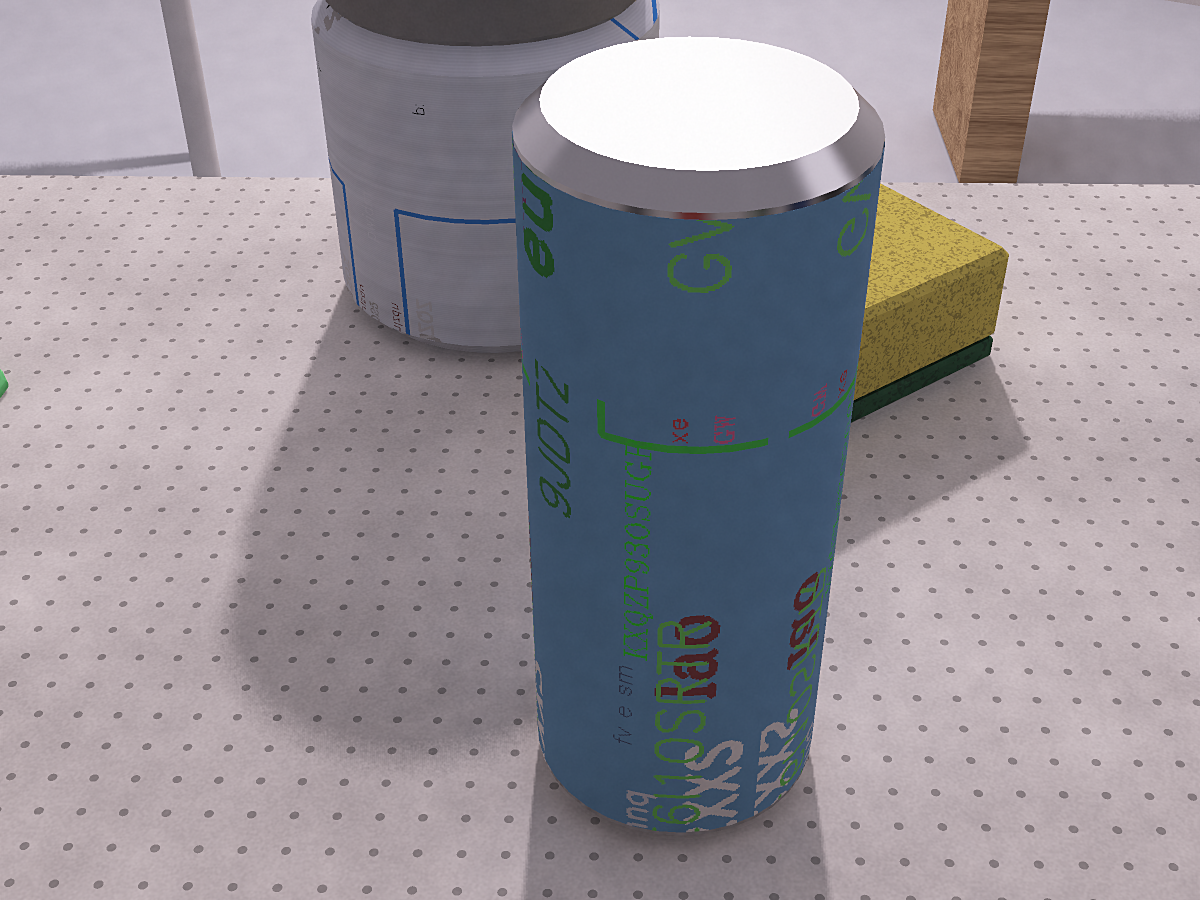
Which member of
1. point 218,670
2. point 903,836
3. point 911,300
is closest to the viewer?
point 903,836

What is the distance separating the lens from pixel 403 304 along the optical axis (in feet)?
1.278

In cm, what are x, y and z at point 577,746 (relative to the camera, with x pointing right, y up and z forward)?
(-0.4, -5.3, 26.3)

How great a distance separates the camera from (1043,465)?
35.8cm

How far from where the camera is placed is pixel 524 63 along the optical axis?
346mm

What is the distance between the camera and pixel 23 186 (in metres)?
0.477

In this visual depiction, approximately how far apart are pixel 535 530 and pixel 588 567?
15mm

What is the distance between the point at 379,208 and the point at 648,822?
181mm

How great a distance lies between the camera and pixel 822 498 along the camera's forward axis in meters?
0.231

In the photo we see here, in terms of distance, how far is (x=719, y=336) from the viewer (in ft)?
0.660

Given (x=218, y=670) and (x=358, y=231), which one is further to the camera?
(x=358, y=231)

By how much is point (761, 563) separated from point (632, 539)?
0.069 feet

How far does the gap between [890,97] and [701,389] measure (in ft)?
6.396

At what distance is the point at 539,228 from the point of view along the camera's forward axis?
205 mm

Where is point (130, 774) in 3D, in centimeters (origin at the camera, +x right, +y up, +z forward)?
(-9.0, -6.2, 28.3)

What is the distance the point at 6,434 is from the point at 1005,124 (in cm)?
160.7

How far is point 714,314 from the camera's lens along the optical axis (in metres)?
0.199

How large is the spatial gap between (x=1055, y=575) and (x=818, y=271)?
0.505 ft

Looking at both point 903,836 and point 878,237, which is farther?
point 878,237

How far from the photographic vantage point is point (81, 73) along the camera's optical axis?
6.993ft

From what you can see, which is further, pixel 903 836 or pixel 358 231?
pixel 358 231

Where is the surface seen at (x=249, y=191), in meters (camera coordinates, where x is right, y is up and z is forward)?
(-0.113, 0.083, 0.473)

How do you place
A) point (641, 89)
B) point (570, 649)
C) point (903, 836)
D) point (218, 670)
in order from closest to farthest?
point (641, 89) < point (570, 649) < point (903, 836) < point (218, 670)
